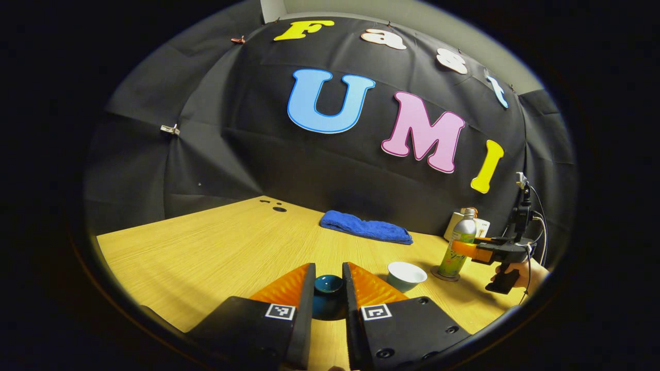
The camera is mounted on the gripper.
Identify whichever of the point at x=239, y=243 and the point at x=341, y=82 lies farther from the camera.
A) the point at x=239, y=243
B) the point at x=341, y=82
B) the point at x=341, y=82
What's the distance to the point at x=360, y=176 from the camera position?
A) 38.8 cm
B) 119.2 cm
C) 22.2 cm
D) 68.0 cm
D) 68.0 cm
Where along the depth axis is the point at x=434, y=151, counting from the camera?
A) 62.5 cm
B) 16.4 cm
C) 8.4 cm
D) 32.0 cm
A) 62.5 cm
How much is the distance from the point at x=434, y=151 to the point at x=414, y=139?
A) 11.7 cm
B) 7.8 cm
A) 11.7 cm
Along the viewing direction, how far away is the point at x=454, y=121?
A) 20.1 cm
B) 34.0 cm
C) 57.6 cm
C) 57.6 cm
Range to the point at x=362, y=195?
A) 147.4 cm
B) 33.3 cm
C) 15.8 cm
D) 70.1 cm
D) 70.1 cm
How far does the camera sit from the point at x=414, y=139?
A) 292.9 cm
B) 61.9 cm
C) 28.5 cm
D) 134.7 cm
B) 61.9 cm
